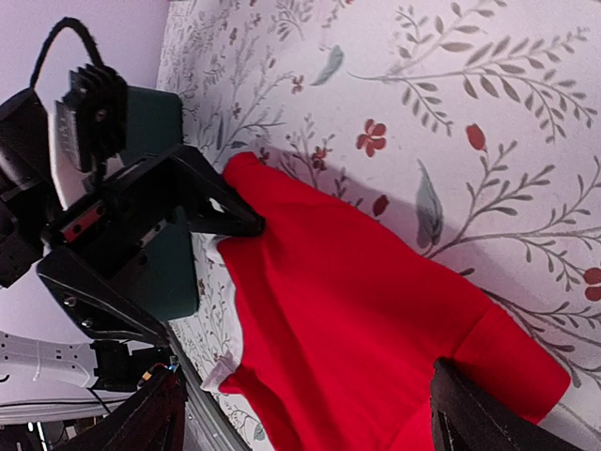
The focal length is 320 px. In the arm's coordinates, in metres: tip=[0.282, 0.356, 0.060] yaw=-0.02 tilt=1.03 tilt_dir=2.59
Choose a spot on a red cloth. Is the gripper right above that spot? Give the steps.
Red cloth: at (349, 317)
Spot straight below the gripper: (388, 355)
Error right in the image: about -0.020 m
Error up in the image: about 0.013 m
Image right, in the arm's axes = (cos(yaw), sin(yaw)) = (cos(-0.02), sin(-0.02)) = (1.000, -0.020)
Image up, in the arm's axes = (-sin(yaw), cos(yaw)) = (0.020, 1.000)
Move = error right * image right + error up * image up = -0.020 * (1.000, -0.020) + 0.013 * (0.020, 1.000) = (-0.020, 0.013) m
Target = tip + move = (0.282, 0.356) + (-0.020, 0.013) = (0.262, 0.369) m
Length of the move = sqrt((-0.020)^2 + 0.013^2) = 0.024 m
Lined up (within 0.02 m)? 0.024 >= 0.02, so no
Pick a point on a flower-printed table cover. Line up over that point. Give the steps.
Flower-printed table cover: at (441, 115)
Spot straight below the gripper: (388, 355)
Error right in the image: about 0.021 m
Error up in the image: about 0.090 m
Image right, in the arm's axes = (cos(yaw), sin(yaw)) = (cos(-0.02), sin(-0.02)) = (1.000, -0.020)
Image up, in the arm's axes = (-sin(yaw), cos(yaw)) = (0.020, 1.000)
Move = error right * image right + error up * image up = 0.021 * (1.000, -0.020) + 0.090 * (0.020, 1.000) = (0.023, 0.090) m
Target = tip + move = (0.282, 0.356) + (0.023, 0.090) = (0.305, 0.446) m
Length of the move = sqrt(0.023^2 + 0.090^2) = 0.093 m
Lined up already (within 0.02 m)? 0.093 >= 0.02, so no
